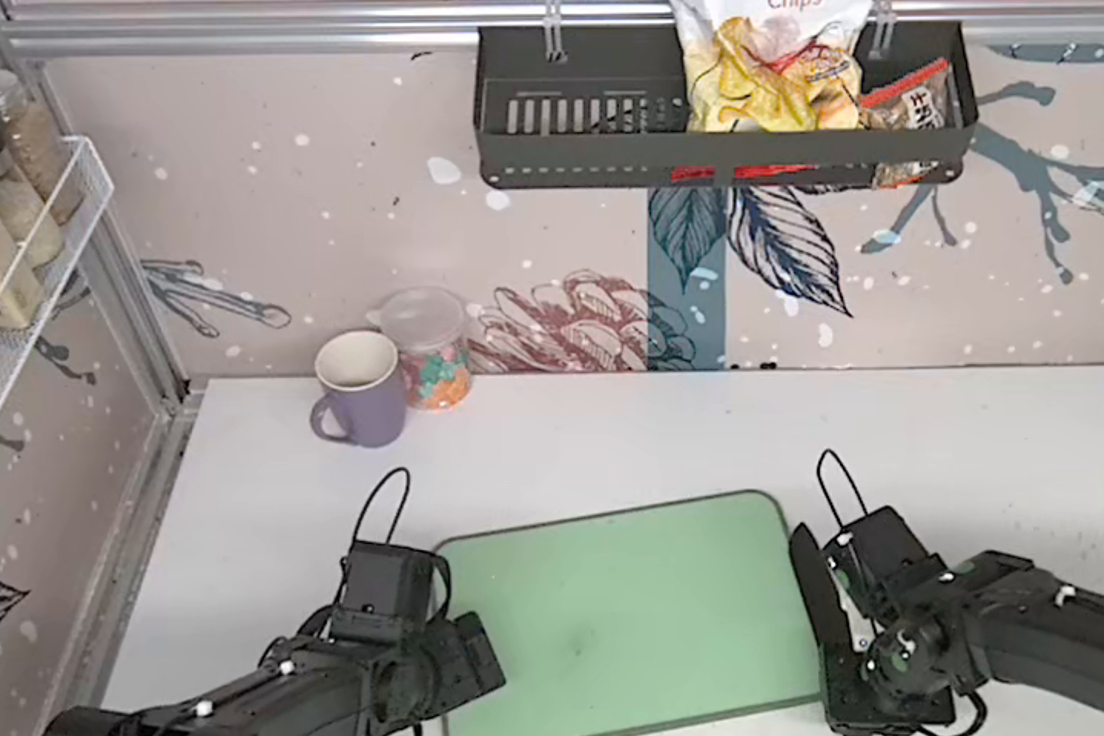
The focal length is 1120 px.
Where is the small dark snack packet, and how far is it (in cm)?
(925, 100), 87.0 cm
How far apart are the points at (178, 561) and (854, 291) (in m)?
0.750
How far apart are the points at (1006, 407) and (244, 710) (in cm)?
87.8
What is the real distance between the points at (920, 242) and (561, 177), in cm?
43.4
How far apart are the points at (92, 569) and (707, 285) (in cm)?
70.3
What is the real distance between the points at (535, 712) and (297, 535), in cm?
31.9
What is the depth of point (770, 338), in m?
1.241
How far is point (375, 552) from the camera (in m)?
0.780
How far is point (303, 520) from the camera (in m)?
1.108
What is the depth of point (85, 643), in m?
1.080
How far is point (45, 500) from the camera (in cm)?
104.3
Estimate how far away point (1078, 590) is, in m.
0.644
